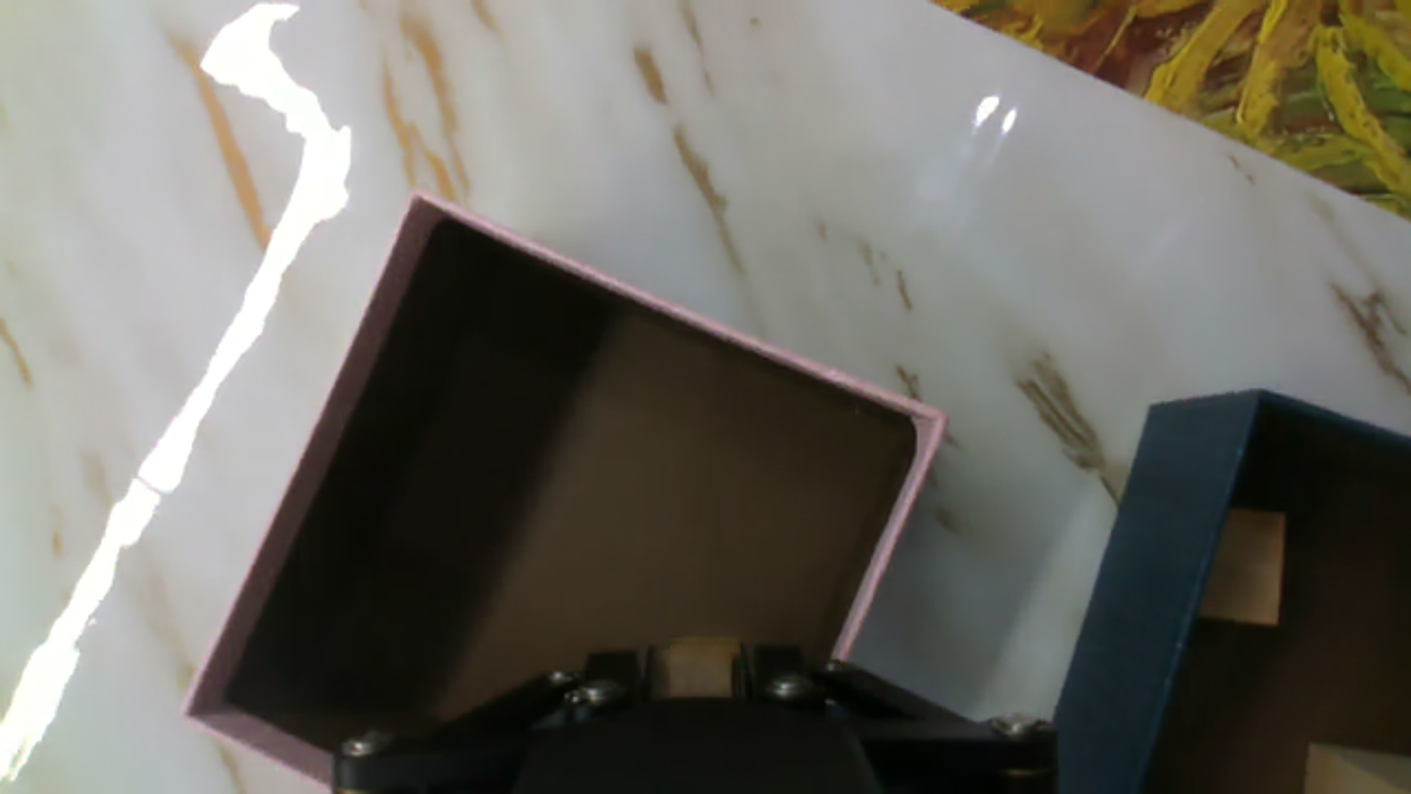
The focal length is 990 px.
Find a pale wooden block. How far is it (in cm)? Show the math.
Location: (1242, 587)
Endpoints: (1239, 619), (1253, 510)
Apparent size = sqrt((1253 - 1239)^2 + (619 - 510)^2) = 110 px
True size: about 3.0 cm
Distance from the camera = focal length * true size / apparent size = 990 * 3.0 / 110 = 27.0 cm
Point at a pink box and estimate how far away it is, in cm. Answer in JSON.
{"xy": [596, 481], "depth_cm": 31.4}
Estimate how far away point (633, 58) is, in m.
0.32
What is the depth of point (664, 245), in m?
0.32
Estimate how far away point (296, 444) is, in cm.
32.4
